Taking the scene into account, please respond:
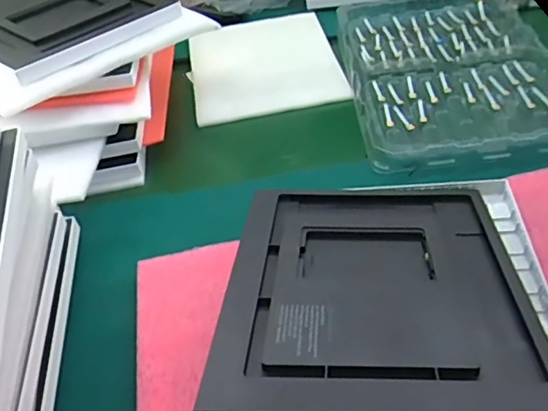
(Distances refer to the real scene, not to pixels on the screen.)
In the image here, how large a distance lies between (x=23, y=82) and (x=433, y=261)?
51.2cm

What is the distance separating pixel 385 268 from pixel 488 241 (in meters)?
0.113

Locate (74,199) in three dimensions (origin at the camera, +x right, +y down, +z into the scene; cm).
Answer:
(-23.6, -0.7, 64.1)

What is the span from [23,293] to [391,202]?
0.374 metres

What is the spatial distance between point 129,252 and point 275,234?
8.50 inches

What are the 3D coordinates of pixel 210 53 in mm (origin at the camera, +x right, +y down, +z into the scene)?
(-111, -264, 935)

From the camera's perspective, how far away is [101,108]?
70.9 cm

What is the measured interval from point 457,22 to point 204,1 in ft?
1.666

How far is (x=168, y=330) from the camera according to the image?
1.732 ft

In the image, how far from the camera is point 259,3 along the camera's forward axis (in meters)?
1.112

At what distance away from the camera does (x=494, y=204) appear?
0.563 meters

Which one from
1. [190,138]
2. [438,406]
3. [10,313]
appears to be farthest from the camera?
[190,138]

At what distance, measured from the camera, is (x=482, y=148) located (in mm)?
655

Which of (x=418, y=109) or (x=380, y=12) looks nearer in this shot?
(x=418, y=109)

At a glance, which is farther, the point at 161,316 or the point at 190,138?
the point at 190,138

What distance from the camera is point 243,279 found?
47.3 cm

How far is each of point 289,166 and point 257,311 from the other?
0.336 m

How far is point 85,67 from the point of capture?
69.0 centimetres

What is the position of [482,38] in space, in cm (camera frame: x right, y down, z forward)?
(35.5, -28.4, 88.9)

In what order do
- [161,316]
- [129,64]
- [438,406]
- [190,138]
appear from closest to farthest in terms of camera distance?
[438,406] → [161,316] → [129,64] → [190,138]

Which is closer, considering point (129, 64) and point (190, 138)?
point (129, 64)

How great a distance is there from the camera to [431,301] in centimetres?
42.7

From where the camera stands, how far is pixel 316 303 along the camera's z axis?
429mm
